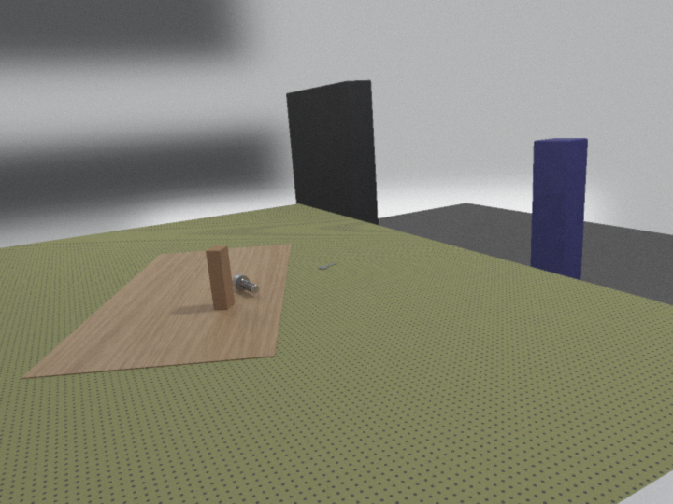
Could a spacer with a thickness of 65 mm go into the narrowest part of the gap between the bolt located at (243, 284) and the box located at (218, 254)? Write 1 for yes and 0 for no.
0

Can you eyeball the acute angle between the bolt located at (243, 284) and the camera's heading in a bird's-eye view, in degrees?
roughly 35 degrees

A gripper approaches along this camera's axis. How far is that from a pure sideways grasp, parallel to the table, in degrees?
roughly 15 degrees

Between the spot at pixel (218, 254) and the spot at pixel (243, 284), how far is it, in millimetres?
roughly 116 mm

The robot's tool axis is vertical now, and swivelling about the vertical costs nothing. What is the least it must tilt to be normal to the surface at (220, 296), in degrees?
roughly 90 degrees

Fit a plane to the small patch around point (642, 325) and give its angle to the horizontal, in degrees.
roughly 0 degrees

